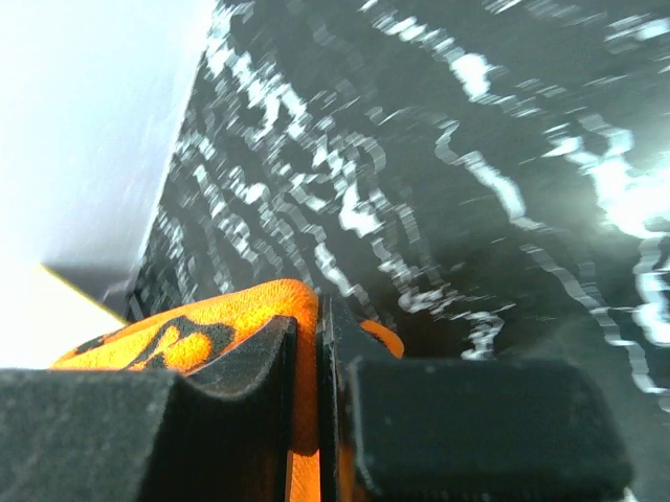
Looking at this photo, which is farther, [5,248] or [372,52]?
[5,248]

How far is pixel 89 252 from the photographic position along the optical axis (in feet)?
2.017

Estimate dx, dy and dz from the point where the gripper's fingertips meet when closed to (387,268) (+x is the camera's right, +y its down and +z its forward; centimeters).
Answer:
(4.6, -0.7, 14.9)

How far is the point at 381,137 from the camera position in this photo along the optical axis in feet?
0.949

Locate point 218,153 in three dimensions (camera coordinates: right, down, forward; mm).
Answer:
(-129, -112, 451)

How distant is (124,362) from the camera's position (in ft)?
0.561

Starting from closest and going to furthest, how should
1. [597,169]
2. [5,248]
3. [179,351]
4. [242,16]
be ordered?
[179,351] → [597,169] → [242,16] → [5,248]

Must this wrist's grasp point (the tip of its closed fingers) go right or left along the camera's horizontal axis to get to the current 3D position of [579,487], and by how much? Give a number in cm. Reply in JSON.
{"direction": "right", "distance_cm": 2.6}

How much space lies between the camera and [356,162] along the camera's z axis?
12.12 inches

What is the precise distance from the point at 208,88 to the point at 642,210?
417 mm

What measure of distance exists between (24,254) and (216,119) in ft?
1.163

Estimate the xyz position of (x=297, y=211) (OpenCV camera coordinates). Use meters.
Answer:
(-0.033, -0.038, 0.364)

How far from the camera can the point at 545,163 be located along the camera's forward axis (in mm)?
214

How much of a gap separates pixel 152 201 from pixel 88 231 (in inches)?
3.96

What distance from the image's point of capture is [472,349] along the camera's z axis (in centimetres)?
25.7

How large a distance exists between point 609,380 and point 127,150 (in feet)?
1.763

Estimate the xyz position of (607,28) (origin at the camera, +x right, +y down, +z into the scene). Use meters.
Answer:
(0.126, -0.105, 0.189)

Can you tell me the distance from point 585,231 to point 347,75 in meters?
0.196

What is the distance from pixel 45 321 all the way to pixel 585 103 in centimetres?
76.2

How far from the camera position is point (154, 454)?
0.102ft

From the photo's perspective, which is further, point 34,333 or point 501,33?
point 34,333

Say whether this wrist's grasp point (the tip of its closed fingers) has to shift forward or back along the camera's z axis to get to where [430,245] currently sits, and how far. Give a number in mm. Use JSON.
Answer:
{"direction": "forward", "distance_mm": 121}

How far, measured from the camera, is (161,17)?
414 millimetres

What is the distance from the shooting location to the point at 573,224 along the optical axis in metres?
0.208

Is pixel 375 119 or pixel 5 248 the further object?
pixel 5 248

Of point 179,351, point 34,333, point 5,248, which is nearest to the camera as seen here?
point 179,351

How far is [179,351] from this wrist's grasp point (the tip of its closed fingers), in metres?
0.057
